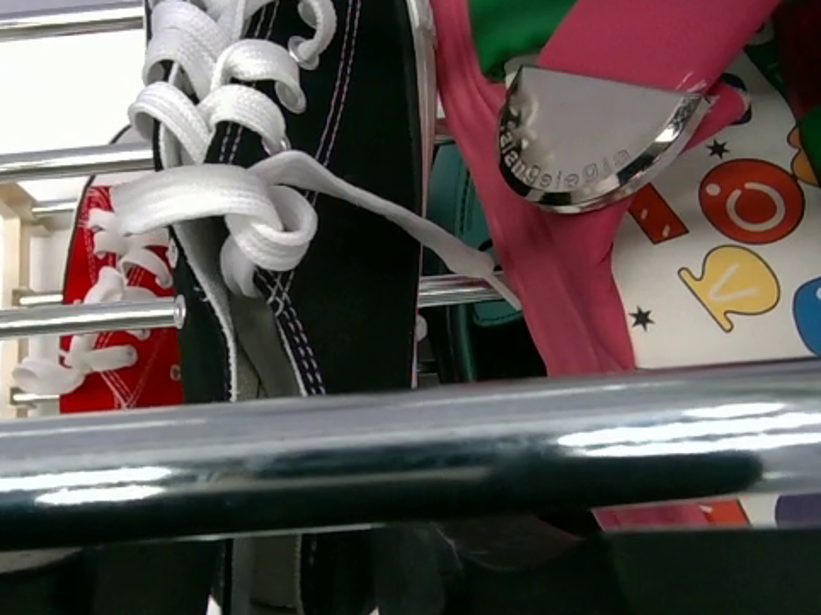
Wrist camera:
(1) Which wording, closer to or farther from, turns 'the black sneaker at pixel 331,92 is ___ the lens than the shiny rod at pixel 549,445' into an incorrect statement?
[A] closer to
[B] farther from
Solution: [A]
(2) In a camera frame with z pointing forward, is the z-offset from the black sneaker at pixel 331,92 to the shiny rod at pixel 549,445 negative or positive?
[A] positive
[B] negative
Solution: [B]
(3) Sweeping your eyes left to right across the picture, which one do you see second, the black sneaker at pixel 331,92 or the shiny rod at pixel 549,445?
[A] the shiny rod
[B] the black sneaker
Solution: [A]
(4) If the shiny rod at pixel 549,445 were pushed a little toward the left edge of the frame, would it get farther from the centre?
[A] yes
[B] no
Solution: [B]
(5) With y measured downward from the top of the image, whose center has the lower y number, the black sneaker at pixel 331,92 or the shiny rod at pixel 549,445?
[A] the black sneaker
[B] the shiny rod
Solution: [A]
